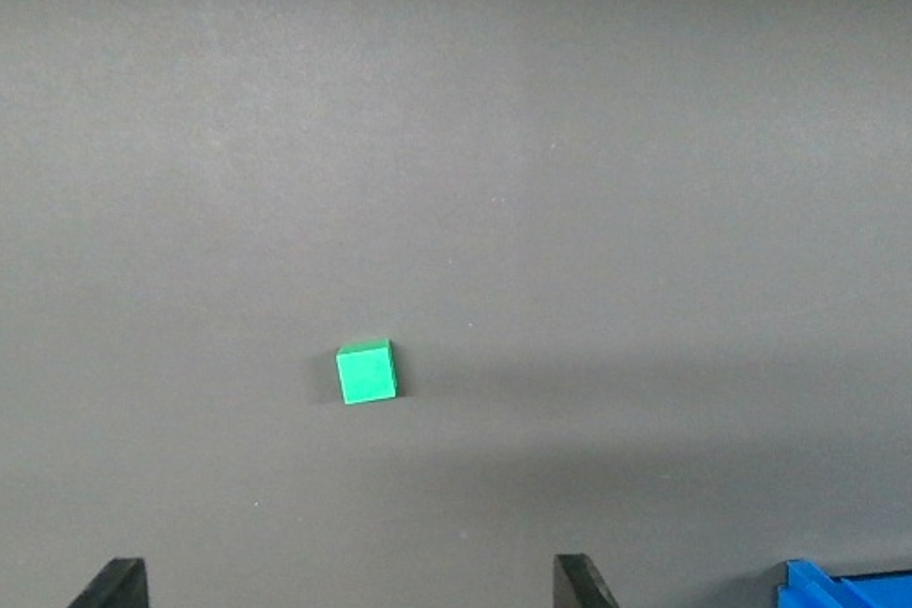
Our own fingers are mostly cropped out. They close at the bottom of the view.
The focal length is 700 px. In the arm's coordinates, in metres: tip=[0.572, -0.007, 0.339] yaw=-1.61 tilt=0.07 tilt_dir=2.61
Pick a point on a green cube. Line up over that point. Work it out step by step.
Green cube: pixel (365, 367)
Spot straight below the gripper: (398, 355)
Offset right in the picture ~ -0.023 m
Offset up in the picture ~ -0.005 m
Picture right, in the arm's axes = (cos(yaw), sin(yaw)) = (cos(-1.61), sin(-1.61)) = (-0.039, -0.999)
Picture up, in the arm's axes = (-sin(yaw), cos(yaw)) = (0.999, -0.039)
Move = offset right * picture right + offset up * picture up = -0.023 * (-0.039, -0.999) + (-0.005) * (0.999, -0.039) = (-0.004, 0.023) m
New position = tip + move = (0.572, -0.007) + (-0.004, 0.023) = (0.568, 0.016) m
Distance to move = sqrt((-0.004)**2 + 0.023**2) = 0.023 m
Already lined up (within 0.02 m)? 0.023 >= 0.02, so no
